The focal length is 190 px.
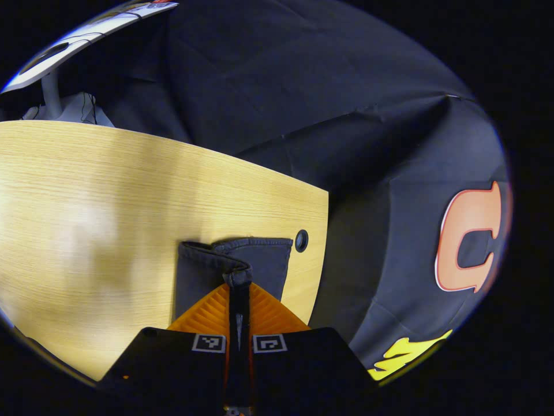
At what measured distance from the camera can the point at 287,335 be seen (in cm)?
6.6

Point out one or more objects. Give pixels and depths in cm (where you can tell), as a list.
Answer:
- table (105, 219): 13.5 cm
- white desk (68, 51)
- cuffs (232, 262): 15.1 cm

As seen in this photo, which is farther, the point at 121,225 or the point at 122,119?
the point at 122,119

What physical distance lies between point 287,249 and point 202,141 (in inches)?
24.36

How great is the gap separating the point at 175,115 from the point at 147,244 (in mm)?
702

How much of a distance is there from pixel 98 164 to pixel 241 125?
1.714 feet

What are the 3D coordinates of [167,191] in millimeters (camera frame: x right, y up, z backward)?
(-131, 24, -195)

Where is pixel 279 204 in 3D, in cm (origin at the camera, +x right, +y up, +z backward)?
(0.5, 0.8, -35.2)

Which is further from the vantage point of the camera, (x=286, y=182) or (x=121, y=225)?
(x=286, y=182)

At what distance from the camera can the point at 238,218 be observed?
279mm

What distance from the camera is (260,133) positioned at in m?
0.58

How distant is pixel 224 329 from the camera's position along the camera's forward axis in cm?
7.4

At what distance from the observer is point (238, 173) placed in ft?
0.91

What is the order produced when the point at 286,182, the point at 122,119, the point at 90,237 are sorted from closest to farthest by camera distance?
the point at 90,237
the point at 286,182
the point at 122,119

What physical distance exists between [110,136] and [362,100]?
0.50 meters

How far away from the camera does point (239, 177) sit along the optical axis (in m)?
0.28

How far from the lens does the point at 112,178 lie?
0.14m

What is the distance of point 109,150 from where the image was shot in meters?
0.13
